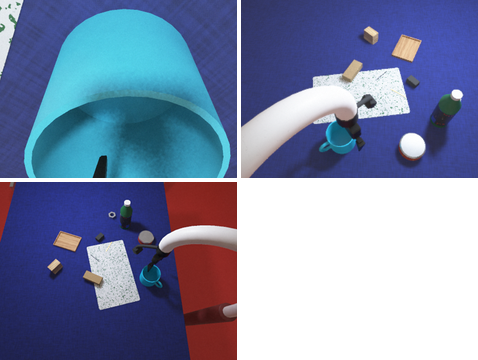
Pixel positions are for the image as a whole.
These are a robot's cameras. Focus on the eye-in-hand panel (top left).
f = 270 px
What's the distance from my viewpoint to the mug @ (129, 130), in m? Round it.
0.20m
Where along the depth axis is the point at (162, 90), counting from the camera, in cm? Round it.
10cm
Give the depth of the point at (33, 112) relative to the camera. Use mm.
205mm
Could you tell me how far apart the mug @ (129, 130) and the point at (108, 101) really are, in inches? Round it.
1in
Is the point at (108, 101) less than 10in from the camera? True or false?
true
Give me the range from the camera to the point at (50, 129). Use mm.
150mm
